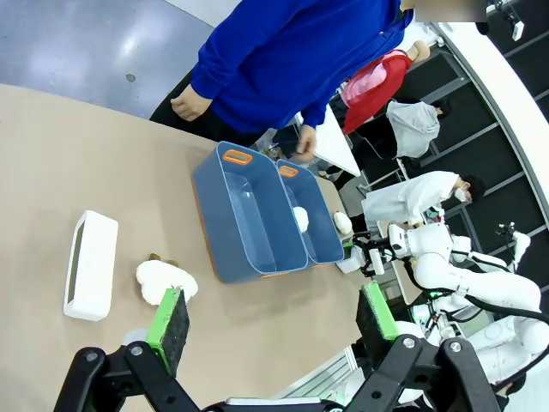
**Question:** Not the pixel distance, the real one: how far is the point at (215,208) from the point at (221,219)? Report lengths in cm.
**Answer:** about 2.7 centimeters

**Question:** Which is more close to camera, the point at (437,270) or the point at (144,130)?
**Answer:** the point at (144,130)

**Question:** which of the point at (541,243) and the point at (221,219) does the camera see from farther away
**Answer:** the point at (541,243)

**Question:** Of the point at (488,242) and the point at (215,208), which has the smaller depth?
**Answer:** the point at (215,208)

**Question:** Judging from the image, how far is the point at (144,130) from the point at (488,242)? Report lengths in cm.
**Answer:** about 471.7 centimeters

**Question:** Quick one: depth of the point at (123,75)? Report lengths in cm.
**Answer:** about 172.7 centimeters

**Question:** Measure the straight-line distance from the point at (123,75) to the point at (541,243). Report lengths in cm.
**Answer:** about 515.6 centimeters

